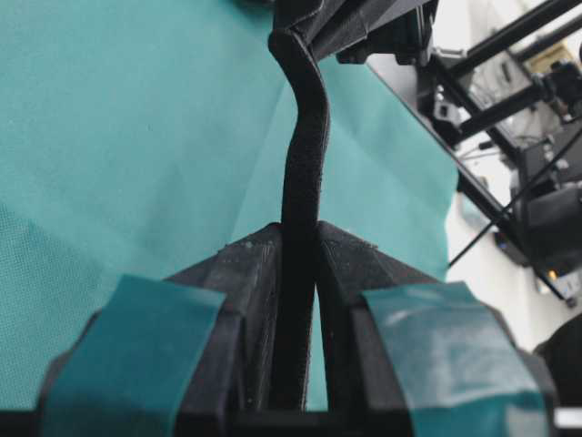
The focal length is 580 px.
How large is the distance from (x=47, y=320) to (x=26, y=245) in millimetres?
34

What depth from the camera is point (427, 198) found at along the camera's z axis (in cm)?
54.5

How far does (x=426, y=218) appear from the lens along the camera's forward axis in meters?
0.53

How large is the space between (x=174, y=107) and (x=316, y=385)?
0.19 meters

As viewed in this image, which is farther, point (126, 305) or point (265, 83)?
point (265, 83)

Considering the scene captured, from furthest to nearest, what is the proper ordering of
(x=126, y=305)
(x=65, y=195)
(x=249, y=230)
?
(x=249, y=230), (x=65, y=195), (x=126, y=305)

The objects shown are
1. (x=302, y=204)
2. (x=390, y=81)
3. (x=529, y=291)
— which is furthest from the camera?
(x=529, y=291)

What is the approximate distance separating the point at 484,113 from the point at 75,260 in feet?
1.81

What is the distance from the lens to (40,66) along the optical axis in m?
0.30

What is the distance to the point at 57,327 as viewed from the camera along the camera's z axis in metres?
0.25

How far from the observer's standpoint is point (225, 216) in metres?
0.35

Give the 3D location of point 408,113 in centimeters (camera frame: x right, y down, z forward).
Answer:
(12.8, -10.2, 58.5)

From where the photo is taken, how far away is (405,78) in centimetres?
65.7

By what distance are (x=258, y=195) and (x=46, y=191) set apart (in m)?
0.14

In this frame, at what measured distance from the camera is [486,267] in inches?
97.68

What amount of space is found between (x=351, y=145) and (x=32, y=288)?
0.31 metres

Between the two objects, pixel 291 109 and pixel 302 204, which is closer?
pixel 302 204

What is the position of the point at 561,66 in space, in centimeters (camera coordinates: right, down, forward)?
(30.2, -15.9, 62.2)

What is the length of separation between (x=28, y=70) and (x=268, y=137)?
0.17 metres

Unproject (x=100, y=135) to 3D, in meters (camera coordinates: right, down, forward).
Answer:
(-0.095, -0.042, 0.305)

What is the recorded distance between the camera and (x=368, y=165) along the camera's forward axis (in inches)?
19.44

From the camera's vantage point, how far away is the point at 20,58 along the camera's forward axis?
0.949 feet

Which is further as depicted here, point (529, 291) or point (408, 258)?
point (529, 291)
